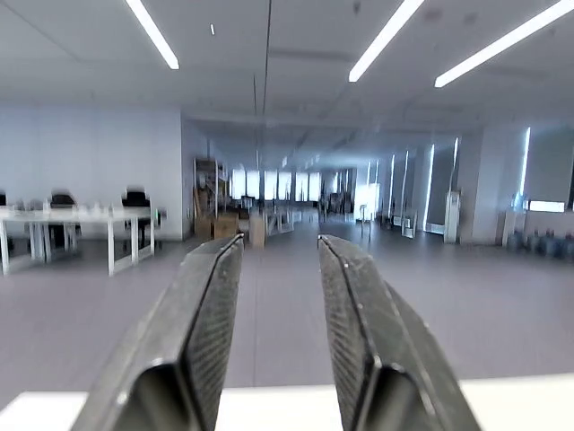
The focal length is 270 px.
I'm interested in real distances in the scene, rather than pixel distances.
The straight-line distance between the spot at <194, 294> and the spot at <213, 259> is 13 mm.
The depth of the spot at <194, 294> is 63 mm.
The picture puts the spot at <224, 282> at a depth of 73 mm.
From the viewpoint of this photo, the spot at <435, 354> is 55 mm away.
